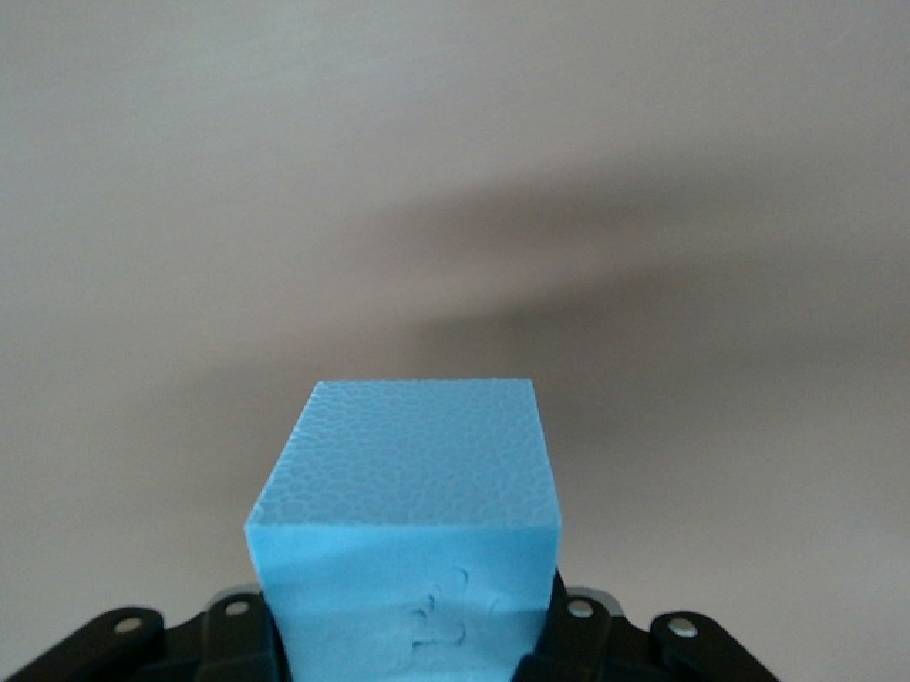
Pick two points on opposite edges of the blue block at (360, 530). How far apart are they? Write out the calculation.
Physical span ~ 6.0 cm
Endpoints: (246, 530), (559, 530)
Apparent span = 559 - 246 = 313 px
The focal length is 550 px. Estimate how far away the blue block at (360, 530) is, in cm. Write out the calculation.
Depth = focal length * physical span / apparent span = 550 * 6.0 / 313 = 10.5 cm
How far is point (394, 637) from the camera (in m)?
0.117
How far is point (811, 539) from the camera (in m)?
0.354
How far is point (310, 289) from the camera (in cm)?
28.6
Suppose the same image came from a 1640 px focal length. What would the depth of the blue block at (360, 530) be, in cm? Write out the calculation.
Depth = focal length * physical span / apparent span = 1640 * 6.0 / 313 = 31.4 cm
